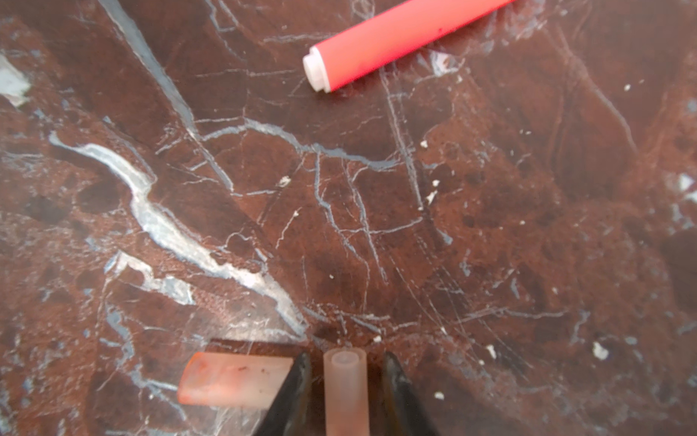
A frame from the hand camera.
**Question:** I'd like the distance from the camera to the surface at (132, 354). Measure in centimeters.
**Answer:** 9.7 centimeters

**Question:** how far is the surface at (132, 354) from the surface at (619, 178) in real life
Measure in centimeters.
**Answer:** 20.4 centimeters

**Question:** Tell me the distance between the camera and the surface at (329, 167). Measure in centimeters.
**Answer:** 10.3 centimeters

